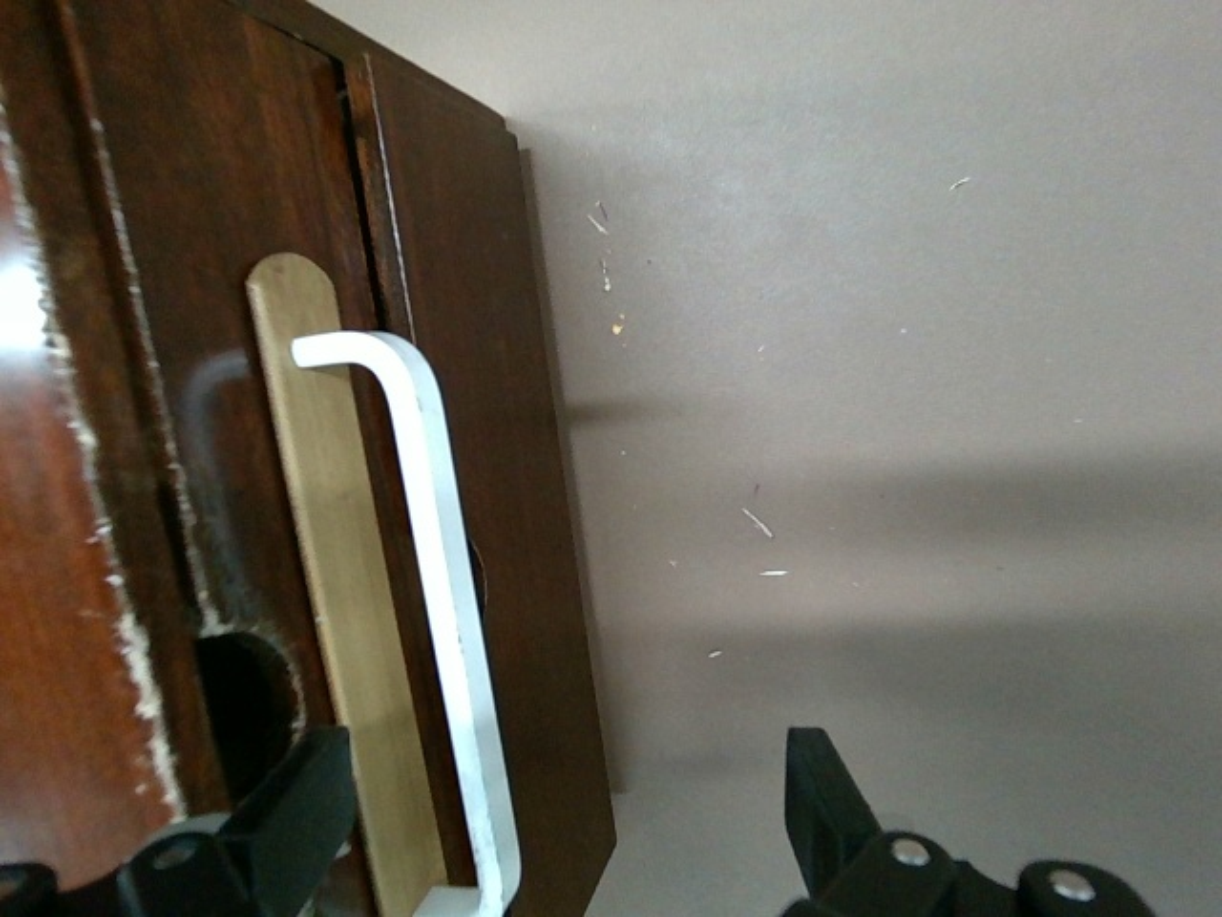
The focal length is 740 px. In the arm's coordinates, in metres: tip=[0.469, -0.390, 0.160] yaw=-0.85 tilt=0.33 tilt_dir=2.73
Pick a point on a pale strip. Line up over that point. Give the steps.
Pale strip: pixel (344, 612)
Going straight down, the gripper lands at: (708, 525)
Offset right in the picture: about -0.066 m
Offset up in the picture: about 0.019 m (as if seen from straight overhead; perspective puts the point's pixel below the landing spot)
Picture right, in the arm's axes = (cos(yaw), sin(yaw)) = (cos(-0.85), sin(-0.85)) = (0.660, -0.751)
Picture up, in the arm's axes = (-sin(yaw), cos(yaw)) = (0.751, 0.660)
Move = offset right * picture right + offset up * picture up = -0.066 * (0.660, -0.751) + 0.019 * (0.751, 0.660) = (-0.029, 0.062) m
Target = tip + move = (0.469, -0.390) + (-0.029, 0.062) = (0.440, -0.328) m
Distance to move = sqrt((-0.029)^2 + 0.062^2) = 0.068 m
Lined up to begin with (within 0.02 m)? 0.068 >= 0.02, so no
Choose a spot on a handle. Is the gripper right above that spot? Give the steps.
Handle: pixel (445, 595)
Going straight down, the gripper lands at: (708, 525)
Offset right in the picture: about -0.036 m
Offset up in the picture: about 0.027 m (as if seen from straight overhead; perspective puts the point's pixel below the landing spot)
Picture right, in the arm's axes = (cos(yaw), sin(yaw)) = (cos(-0.85), sin(-0.85)) = (0.660, -0.751)
Picture up, in the arm's axes = (-sin(yaw), cos(yaw)) = (0.751, 0.660)
Move = offset right * picture right + offset up * picture up = -0.036 * (0.660, -0.751) + 0.027 * (0.751, 0.660) = (-0.003, 0.045) m
Target = tip + move = (0.469, -0.390) + (-0.003, 0.045) = (0.466, -0.345) m
Distance to move = sqrt((-0.003)^2 + 0.045^2) = 0.045 m
Lined up (within 0.02 m)? 0.045 >= 0.02, so no
